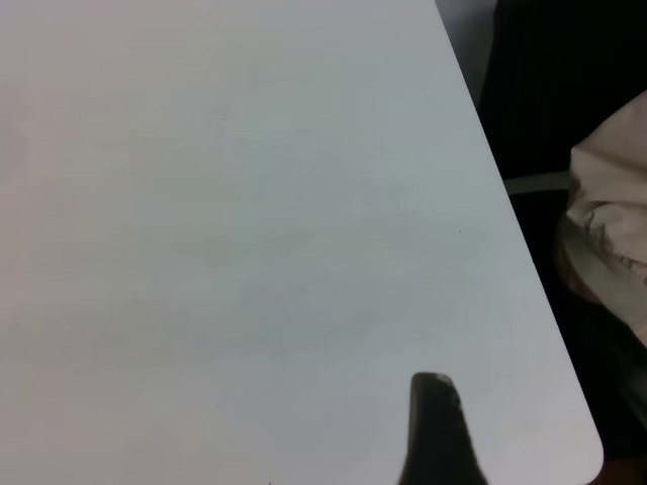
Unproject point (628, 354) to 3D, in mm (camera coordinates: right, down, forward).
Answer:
(381, 131, 763)

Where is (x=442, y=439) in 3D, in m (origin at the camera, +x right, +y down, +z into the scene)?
(0.020, 0.031, 0.098)

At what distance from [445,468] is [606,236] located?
686mm

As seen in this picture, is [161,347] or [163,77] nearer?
[161,347]

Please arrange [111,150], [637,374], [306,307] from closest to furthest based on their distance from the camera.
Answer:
[306,307] < [111,150] < [637,374]

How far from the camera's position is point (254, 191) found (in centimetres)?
54.9

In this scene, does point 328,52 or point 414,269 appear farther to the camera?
point 328,52

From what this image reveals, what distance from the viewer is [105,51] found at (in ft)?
2.075

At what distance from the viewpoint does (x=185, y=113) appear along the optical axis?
23.38 inches

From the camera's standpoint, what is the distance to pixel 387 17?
2.265ft

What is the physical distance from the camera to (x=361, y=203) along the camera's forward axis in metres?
0.550

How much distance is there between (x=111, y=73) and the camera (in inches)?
24.25

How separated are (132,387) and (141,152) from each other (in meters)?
0.224

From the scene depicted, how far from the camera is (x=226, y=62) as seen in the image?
636mm

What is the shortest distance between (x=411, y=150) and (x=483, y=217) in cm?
9.6

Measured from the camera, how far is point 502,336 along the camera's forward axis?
1.602 ft

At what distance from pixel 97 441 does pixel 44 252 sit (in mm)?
166

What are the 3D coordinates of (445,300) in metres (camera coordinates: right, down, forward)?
(0.104, 0.043, 0.502)

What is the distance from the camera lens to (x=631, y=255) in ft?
2.237

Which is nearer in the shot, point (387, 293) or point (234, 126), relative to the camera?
point (387, 293)

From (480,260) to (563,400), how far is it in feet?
0.424

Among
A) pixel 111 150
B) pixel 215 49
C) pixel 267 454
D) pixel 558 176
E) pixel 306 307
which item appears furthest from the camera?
pixel 558 176

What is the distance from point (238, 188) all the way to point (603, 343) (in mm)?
531
